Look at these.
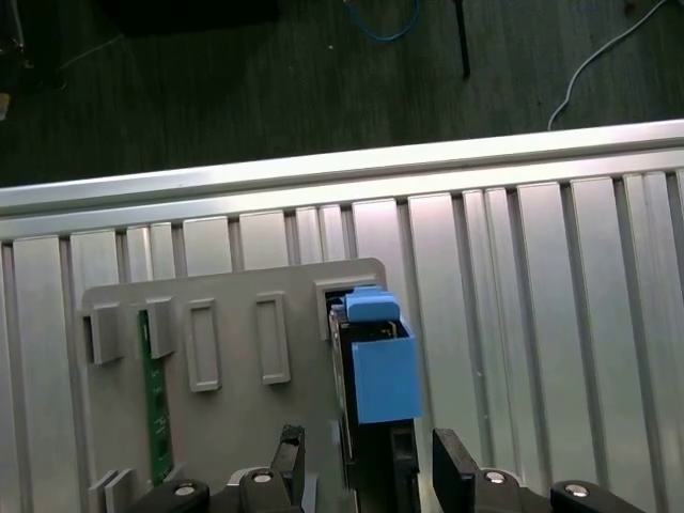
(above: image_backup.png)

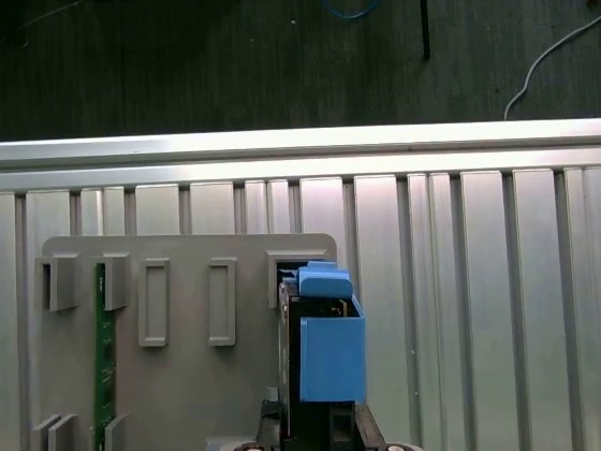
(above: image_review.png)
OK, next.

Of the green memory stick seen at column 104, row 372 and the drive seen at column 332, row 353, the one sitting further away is the green memory stick.
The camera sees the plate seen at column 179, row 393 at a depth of 29 centimetres.
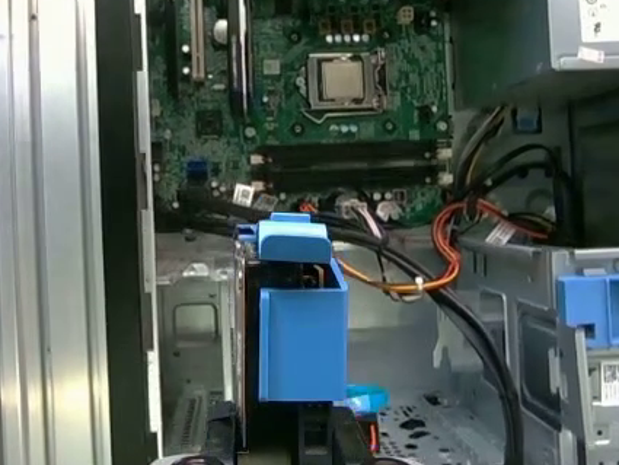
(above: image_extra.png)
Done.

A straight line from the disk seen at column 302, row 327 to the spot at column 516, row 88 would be 32 centimetres long.
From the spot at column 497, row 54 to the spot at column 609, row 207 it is 15 centimetres.
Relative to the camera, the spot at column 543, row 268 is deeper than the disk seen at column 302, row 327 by 22 centimetres.
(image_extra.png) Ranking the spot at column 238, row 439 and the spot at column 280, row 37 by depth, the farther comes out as the spot at column 280, row 37.
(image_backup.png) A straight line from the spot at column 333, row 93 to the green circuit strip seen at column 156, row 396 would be 102 centimetres long.
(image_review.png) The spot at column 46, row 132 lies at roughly 111 centimetres from the camera.
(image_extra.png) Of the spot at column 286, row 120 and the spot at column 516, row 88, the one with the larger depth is the spot at column 286, row 120.
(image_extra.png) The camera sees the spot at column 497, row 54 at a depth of 41 centimetres.
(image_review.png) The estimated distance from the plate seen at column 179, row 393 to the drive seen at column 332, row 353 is 21 centimetres.
